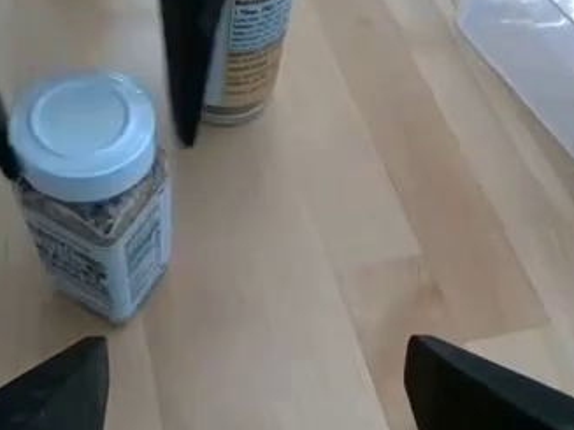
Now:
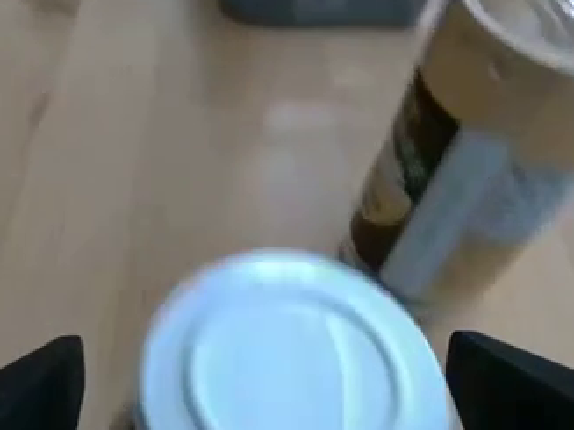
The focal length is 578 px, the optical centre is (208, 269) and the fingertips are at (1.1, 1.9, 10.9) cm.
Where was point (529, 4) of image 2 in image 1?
out of view
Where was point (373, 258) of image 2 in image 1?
[188, 88]
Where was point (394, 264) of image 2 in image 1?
[207, 90]
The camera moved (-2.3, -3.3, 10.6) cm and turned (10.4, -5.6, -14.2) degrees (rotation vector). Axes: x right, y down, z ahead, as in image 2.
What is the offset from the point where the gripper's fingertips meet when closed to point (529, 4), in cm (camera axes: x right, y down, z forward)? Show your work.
In image 1: out of view, so can't triangulate
Depth by eye ≈ 15.4 cm
Right of the camera ≈ 8.7 cm
Down from the camera ≈ -7.2 cm
Offset = (right, down, depth) − fingertips = (8.7, -7.2, 15.4) − (1.1, 1.9, 10.9) = (7.6, -9.1, 4.5) cm
Between the fingers? no
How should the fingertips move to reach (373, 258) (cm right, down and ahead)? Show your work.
In image 1: (188, 88)
Lens distortion: small
With the camera's turn undone = (188, 88) rotated by (-10.4, 5.6, 14.2) degrees = (275, 204)
Shift in x = 275 − 373 = -98 px
Pixels from centre = 275 − 208 = 67 px
Depth = (focal length × move right − pixels from centre × move ahead) / shift = (578 × (-2.3) − 67 × 10.6) / (-98) = (-1329.4 − 710.2) / (-98) = -2039.6 / (-98) = 20.8 cm
Right of the camera = (x − centre x) × depth / focal length = (373 − 208) × 20.8 / 578 = 5.9 cm
Down from the camera = (y − centre y) × depth / focal length = (258 − 269) × 20.8 / 578 = -0.4 cm
Offset = (right, down, depth) − fingertips = (5.9, -0.4, 20.8) − (1.1, 1.9, 10.9) = (4.8, -2.3, 9.9) cm
Between the fingers? no
